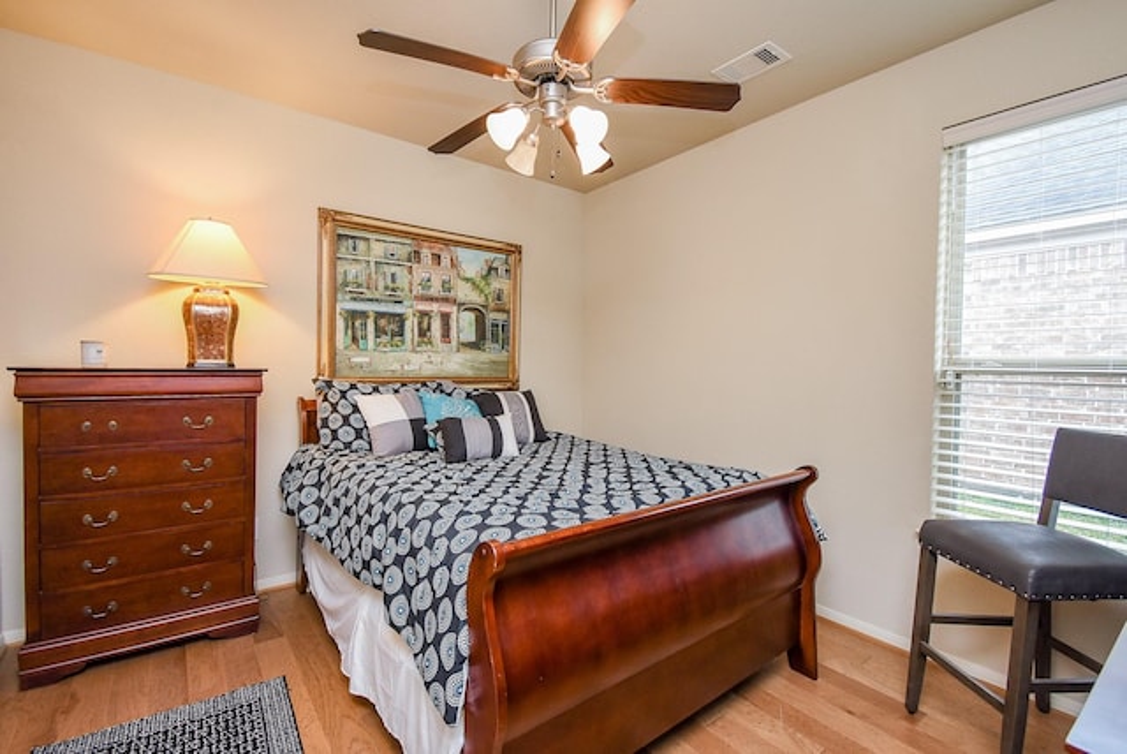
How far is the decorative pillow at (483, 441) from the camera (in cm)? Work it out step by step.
Opposite edges: (438, 443), (515, 434)
Actual size ≈ 36.7 cm
Size in the image = sqrt((515 - 438)^2 + (443 - 434)^2) = 78 px
Focal length ≈ 530 px
Depth = focal length * actual size / size in the image = 530 * 36.7 / 78 = 249.4 cm
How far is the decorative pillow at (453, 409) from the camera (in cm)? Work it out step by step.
Opposite edges: (424, 416), (482, 416)
Actual size ≈ 30.4 cm
Size in the image = 482 - 424 = 58 px
Depth = focal length * actual size / size in the image = 530 * 30.4 / 58 = 277.8 cm
